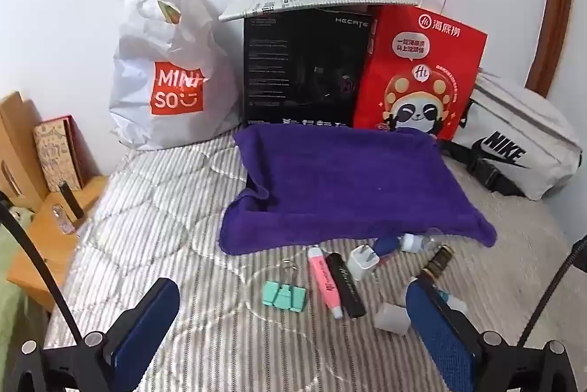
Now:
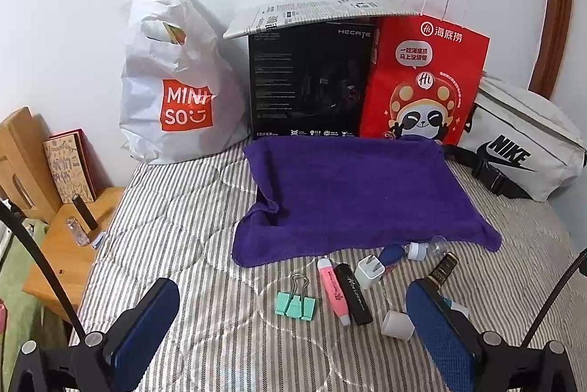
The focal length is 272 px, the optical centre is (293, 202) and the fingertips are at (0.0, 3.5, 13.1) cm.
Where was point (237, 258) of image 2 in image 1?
[224, 245]
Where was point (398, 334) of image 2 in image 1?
[393, 328]
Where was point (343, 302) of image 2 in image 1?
[334, 293]
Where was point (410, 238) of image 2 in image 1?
[405, 229]
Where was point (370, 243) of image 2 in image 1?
[363, 234]
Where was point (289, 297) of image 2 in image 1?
[277, 286]
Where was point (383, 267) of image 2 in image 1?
[377, 257]
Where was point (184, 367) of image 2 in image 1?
[165, 359]
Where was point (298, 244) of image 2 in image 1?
[288, 233]
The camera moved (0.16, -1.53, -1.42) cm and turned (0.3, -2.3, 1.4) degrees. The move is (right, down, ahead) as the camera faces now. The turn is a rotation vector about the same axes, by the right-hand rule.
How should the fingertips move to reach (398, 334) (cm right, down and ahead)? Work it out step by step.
Match in image 1: (393, 328)
Lens distortion: too large to triangulate
Depth ≈ 24.9 cm
Right of the camera ≈ 11.2 cm
Down from the camera ≈ 13.9 cm
Offset = (right, down, depth) - fingertips = (11.2, 13.9, 24.9) - (0.0, 3.5, 13.1) = (11.2, 10.4, 11.8) cm
Between the fingers? no
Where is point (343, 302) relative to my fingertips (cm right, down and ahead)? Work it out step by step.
Match in image 1: (334, 293)
Lens distortion: small
With the camera's turn undone = (334, 293) rotated by (-0.3, 2.3, -1.4) degrees = (348, 294)
Shift in y = 294 - 302 = -8 px, too small to triangulate
Depth ≈ 28.5 cm
Right of the camera ≈ 5.5 cm
Down from the camera ≈ 11.0 cm
Offset = (right, down, depth) - fingertips = (5.5, 11.0, 28.5) - (0.0, 3.5, 13.1) = (5.5, 7.5, 15.4) cm
Between the fingers? no
